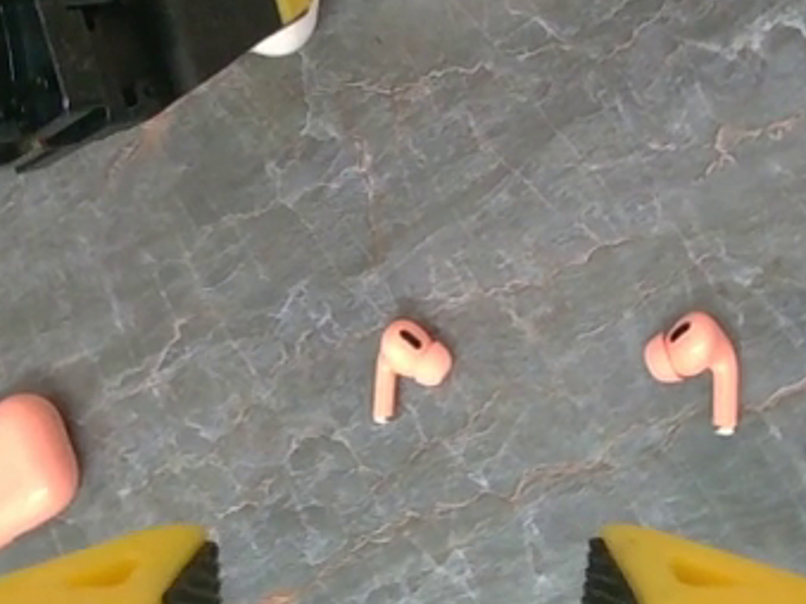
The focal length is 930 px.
<question>Reading the photo right to left like a line of Arabic text, do you come to the coral earbud at (x=693, y=345) before or after the photo's centre?</question>
<answer>Before.</answer>
<question>Where should a robot be, left or right of the pink case at (x=1, y=474), to pull it away from the side edge of the picture it's nearest?</question>
<answer>Right.</answer>
